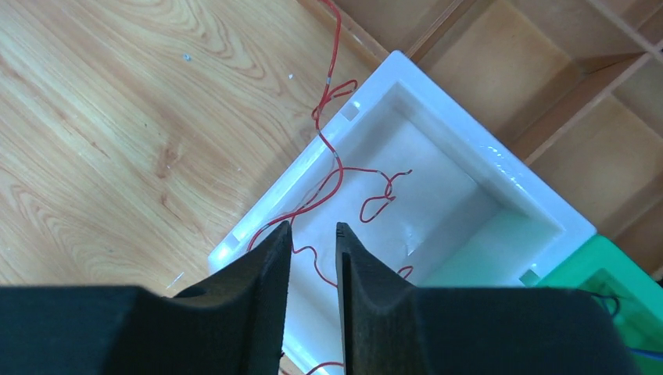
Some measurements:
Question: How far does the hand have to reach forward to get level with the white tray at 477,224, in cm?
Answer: Approx. 4.4 centimeters

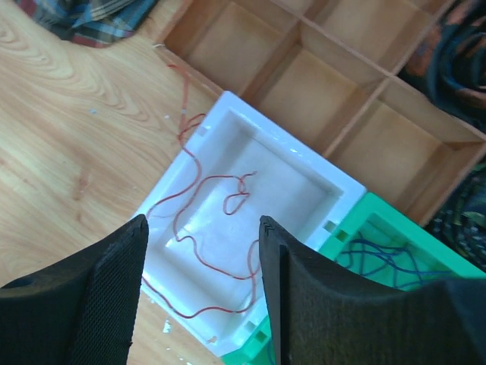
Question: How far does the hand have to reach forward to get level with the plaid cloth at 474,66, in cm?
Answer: Approx. 12.9 centimeters

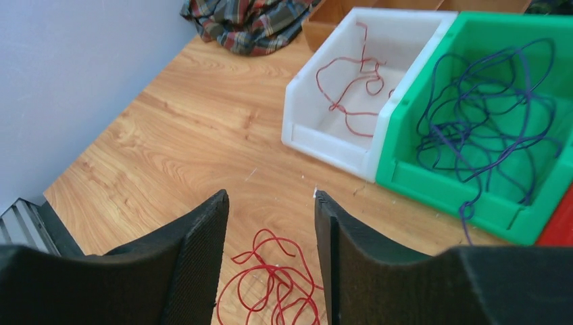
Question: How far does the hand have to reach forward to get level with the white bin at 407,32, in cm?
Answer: Approx. 23.6 centimeters

